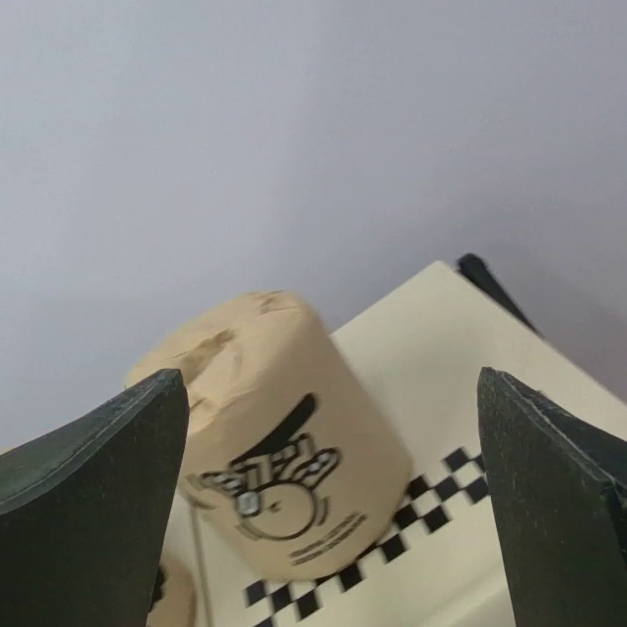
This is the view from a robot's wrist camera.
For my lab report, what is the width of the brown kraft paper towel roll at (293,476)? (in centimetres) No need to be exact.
9 cm

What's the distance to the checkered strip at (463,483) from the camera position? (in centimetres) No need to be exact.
31 cm

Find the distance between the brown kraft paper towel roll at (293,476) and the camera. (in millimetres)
270 mm

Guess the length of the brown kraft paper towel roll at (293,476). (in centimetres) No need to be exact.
14 cm

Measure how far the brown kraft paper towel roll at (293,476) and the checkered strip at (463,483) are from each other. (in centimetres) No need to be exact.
9 cm

